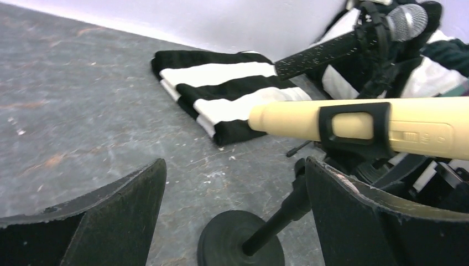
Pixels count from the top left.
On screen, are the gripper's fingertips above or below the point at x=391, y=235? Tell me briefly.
The gripper's fingertips appear above the point at x=391, y=235 in the image.
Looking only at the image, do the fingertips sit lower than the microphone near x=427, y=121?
Yes.
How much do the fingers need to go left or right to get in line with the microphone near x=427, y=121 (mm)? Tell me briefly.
For the microphone near x=427, y=121: 109 millimeters right.
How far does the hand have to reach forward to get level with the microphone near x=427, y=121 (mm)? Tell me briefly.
Approx. 9 millimeters.
